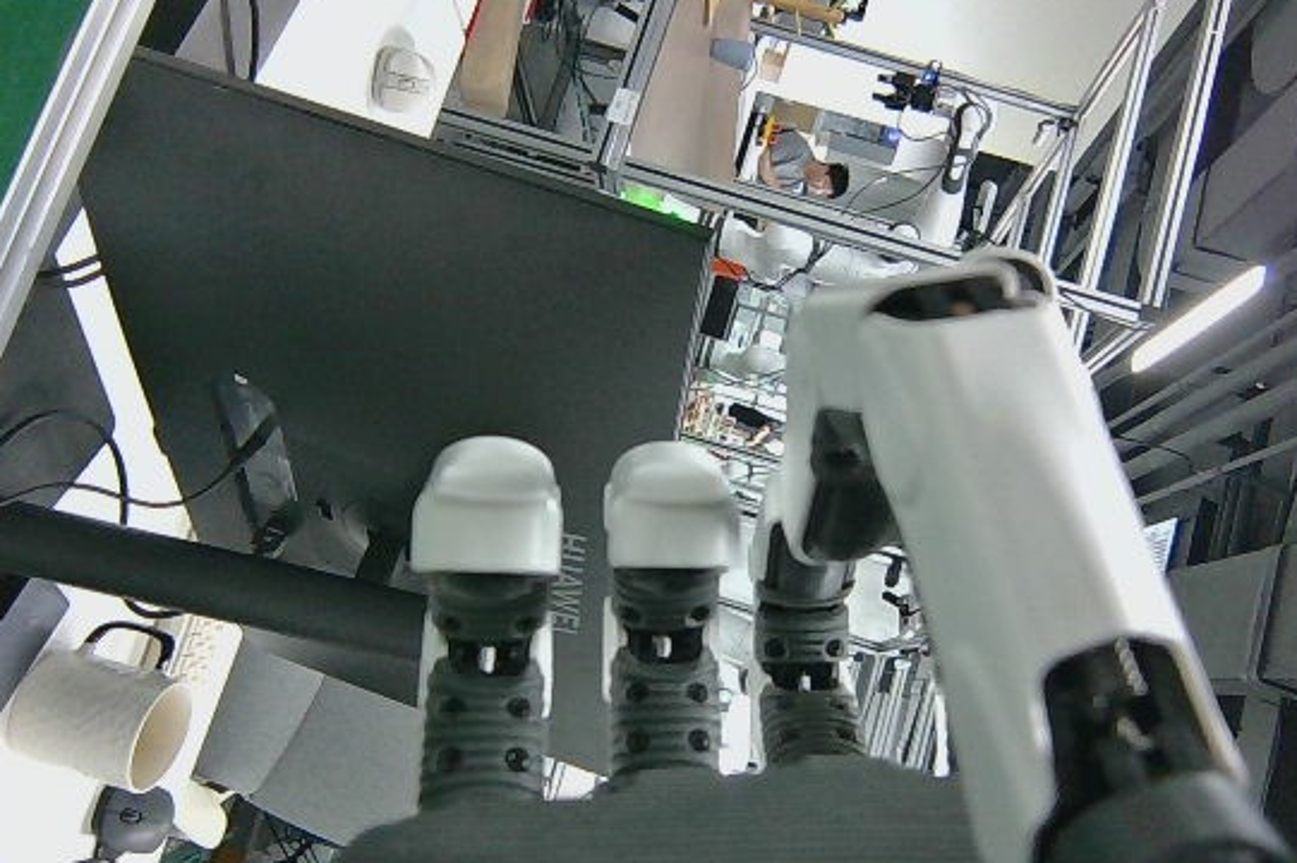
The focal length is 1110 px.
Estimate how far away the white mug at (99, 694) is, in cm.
84.1
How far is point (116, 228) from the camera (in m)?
0.552
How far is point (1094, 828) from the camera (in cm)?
8.7
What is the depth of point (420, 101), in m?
1.115
